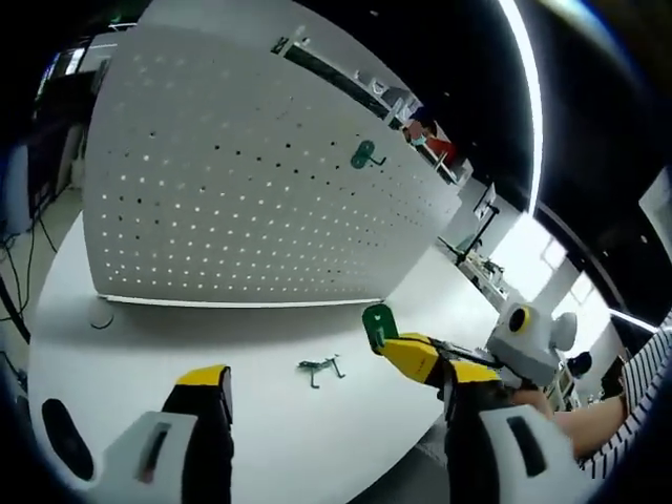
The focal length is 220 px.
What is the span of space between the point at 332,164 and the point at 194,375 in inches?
10.74

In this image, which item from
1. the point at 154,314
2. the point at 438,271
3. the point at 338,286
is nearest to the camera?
the point at 154,314

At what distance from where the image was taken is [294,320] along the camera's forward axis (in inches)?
16.44

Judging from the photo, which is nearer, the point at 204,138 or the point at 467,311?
the point at 204,138

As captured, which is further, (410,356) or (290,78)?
(290,78)

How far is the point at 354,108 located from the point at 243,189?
0.17 meters

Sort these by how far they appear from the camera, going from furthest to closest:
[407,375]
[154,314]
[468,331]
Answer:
[468,331] > [154,314] > [407,375]

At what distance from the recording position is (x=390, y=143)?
0.29 m

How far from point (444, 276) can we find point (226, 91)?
1.44 m

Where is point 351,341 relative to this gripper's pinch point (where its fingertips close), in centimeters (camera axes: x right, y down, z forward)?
(3.4, 11.9, 33.0)

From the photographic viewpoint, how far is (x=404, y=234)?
18.53 inches

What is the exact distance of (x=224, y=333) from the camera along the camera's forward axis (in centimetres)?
31.1

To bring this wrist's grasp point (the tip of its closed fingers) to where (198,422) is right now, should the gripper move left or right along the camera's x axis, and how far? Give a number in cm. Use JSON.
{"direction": "left", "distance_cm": 4.5}

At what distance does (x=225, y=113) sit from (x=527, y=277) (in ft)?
18.01

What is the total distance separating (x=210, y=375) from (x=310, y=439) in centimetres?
25.7

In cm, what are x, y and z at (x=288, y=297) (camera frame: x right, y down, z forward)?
(-9.5, 6.9, 42.4)

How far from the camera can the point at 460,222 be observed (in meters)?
4.44

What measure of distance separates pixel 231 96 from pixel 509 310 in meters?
0.35

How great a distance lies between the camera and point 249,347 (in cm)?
31.8

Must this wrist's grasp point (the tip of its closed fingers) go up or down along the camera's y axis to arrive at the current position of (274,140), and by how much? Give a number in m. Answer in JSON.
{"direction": "up", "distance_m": 0.187}

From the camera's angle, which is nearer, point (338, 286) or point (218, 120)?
point (218, 120)

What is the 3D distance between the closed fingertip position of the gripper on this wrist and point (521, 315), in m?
0.17

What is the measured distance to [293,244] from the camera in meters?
0.34

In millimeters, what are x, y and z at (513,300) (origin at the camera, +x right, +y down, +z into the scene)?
(3838, 831, 3620)

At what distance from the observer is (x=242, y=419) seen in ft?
0.72

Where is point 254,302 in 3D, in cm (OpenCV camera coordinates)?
(-15.1, 7.5, 38.5)

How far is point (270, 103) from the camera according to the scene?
0.18 m
